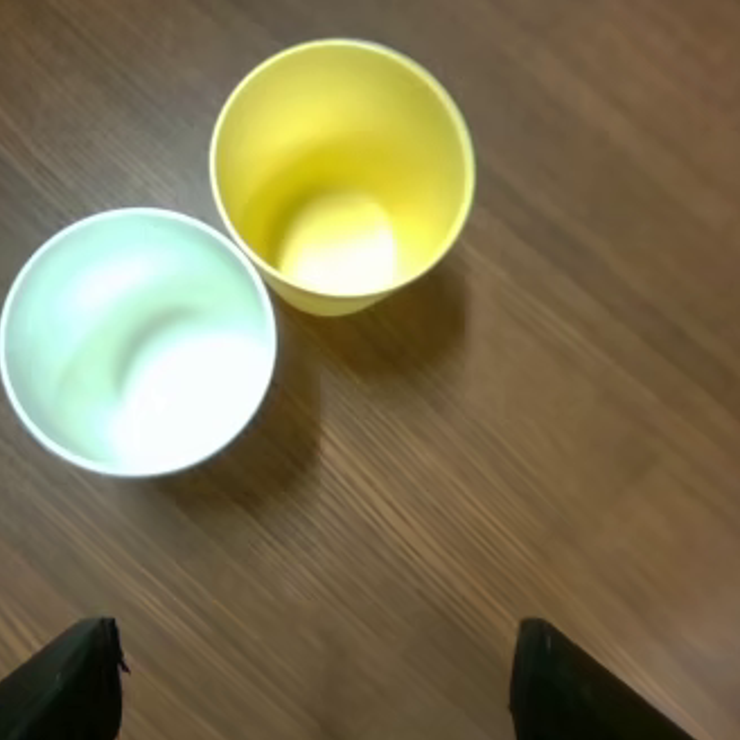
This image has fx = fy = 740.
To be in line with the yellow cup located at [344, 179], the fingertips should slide 9mm right.
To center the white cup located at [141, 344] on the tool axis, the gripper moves 71mm left and 37mm down.
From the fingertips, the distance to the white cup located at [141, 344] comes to 212mm.
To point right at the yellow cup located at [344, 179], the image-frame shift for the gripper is up.
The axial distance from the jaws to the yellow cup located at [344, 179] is 222mm.
